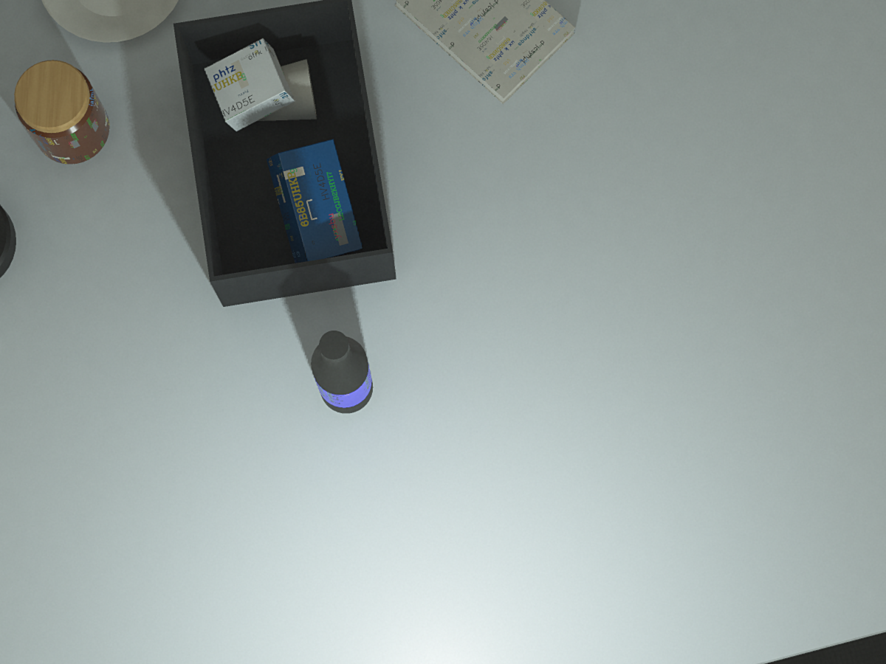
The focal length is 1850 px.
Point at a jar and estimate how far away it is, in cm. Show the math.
Position in the image: (61, 111)
Edges: (29, 133), (94, 90)
Span in the image = √((94 − 29)² + (133 − 90)²) = 78 px
Actual span ≈ 8.5 cm
Distance from the camera = focal length × actual span ÷ span in the image = 1850 × 8.5 ÷ 78 = 201.6 cm
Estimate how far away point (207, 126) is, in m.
2.151
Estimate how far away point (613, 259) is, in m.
2.118
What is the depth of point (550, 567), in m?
2.042
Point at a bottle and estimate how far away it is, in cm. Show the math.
Position in the image: (342, 372)
Edges: (314, 378), (369, 365)
Span in the image = √((369 − 314)² + (378 − 365)²) = 57 px
Actual span ≈ 5.9 cm
Distance from the camera = focal length × actual span ÷ span in the image = 1850 × 5.9 ÷ 57 = 191.5 cm
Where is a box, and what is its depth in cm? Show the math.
Position in the image: (314, 202)
Edges: (299, 148), (329, 257)
Span in the image = √((329 − 299)² + (257 − 148)²) = 113 px
Actual span ≈ 12.4 cm
Distance from the camera = focal length × actual span ÷ span in the image = 1850 × 12.4 ÷ 113 = 203.0 cm
